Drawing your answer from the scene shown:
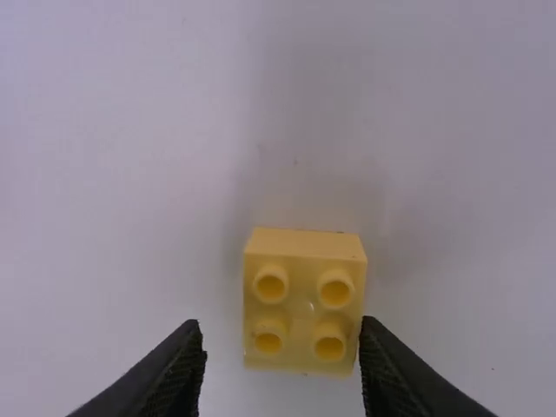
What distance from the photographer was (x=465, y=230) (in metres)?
0.10

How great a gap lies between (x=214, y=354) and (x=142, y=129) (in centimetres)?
8.0

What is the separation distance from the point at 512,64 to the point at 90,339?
0.16 meters

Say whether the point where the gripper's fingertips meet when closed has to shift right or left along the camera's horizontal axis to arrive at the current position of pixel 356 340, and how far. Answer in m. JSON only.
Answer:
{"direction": "right", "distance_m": 0.019}

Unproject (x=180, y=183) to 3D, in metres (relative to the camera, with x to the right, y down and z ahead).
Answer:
(-0.030, -0.009, 0.102)

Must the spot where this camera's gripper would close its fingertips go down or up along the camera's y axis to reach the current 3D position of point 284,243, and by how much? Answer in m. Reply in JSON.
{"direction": "up", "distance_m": 0.026}

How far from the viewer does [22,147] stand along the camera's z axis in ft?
0.34

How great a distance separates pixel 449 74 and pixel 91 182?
107mm

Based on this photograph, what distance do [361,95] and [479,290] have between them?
0.230ft

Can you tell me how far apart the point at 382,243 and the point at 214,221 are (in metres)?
0.05

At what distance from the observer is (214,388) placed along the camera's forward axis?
4.94 inches

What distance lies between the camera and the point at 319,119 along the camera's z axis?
9.4 cm

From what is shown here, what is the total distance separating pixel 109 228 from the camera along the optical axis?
0.357 feet

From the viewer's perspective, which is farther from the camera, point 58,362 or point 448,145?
point 58,362

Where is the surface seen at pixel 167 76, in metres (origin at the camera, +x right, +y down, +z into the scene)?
(-0.031, -0.038, 0.093)

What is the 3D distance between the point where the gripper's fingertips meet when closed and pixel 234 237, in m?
0.03

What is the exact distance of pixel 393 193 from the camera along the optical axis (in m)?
0.10

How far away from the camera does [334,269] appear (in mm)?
84

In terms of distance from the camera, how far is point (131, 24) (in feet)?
0.30

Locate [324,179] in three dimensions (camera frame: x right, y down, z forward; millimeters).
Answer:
(13, -10, 99)

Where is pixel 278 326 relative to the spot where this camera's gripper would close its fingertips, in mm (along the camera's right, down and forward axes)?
(-1, -6, -10)

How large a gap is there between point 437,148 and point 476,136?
0.035ft

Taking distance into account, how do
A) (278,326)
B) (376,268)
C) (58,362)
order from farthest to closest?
(58,362)
(376,268)
(278,326)

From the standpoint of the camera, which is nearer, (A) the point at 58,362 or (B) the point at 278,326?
(B) the point at 278,326

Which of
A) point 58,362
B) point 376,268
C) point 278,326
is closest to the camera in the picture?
point 278,326

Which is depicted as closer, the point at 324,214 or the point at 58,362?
the point at 324,214

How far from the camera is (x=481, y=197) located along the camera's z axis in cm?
9.7
